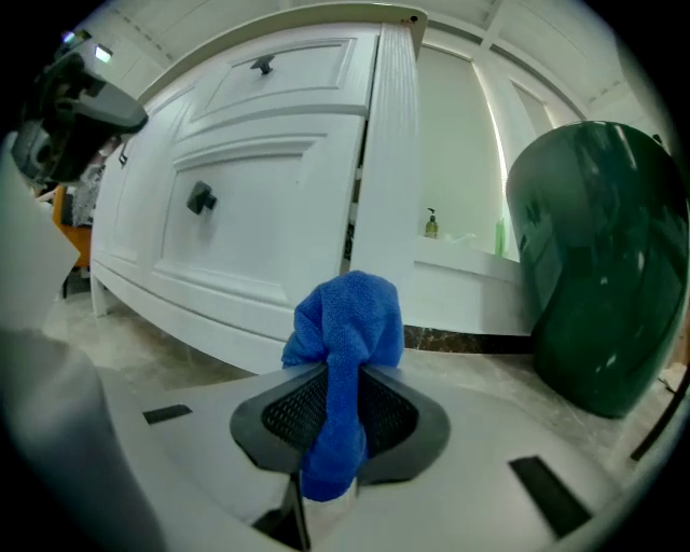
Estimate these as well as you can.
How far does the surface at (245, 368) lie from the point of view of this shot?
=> Approximately 147 mm.
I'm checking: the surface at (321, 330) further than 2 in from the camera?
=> yes
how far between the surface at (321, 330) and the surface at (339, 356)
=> Around 20 mm.
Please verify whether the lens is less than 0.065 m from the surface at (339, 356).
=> no
